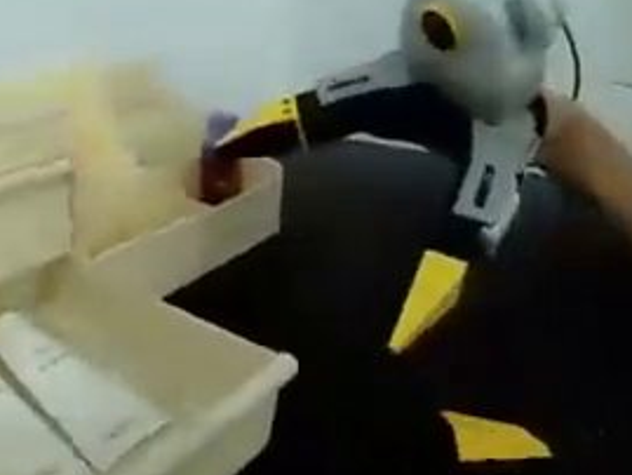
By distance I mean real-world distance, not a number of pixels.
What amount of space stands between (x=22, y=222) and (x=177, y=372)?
0.368ft

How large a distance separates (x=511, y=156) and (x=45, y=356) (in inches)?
10.17

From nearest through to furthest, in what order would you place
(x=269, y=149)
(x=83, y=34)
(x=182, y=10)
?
(x=269, y=149), (x=83, y=34), (x=182, y=10)

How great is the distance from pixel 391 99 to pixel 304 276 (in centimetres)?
16.7

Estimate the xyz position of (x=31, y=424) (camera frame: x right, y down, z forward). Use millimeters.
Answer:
(-126, 92, 194)

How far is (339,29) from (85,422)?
0.696 metres

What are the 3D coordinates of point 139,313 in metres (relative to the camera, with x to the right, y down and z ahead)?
(-0.089, 0.040, 0.242)

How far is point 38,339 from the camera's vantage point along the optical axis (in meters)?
0.236

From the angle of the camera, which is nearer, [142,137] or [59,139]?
[59,139]

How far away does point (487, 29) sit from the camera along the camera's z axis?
0.207m

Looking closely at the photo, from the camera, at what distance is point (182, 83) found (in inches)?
23.56

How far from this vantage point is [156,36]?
1.757 feet

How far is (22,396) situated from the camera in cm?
21.6

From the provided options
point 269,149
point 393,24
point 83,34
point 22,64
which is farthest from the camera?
point 393,24

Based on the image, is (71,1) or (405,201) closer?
(71,1)

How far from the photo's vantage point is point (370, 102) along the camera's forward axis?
11.04 inches

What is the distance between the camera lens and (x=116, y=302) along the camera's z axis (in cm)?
25.0

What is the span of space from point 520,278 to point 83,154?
1.263ft

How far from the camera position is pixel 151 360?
242mm

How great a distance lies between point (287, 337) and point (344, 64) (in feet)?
1.856

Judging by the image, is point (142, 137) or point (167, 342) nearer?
point (167, 342)

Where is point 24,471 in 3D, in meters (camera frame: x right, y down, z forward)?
(-0.118, 0.107, 0.173)

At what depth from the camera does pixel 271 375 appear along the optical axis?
197mm
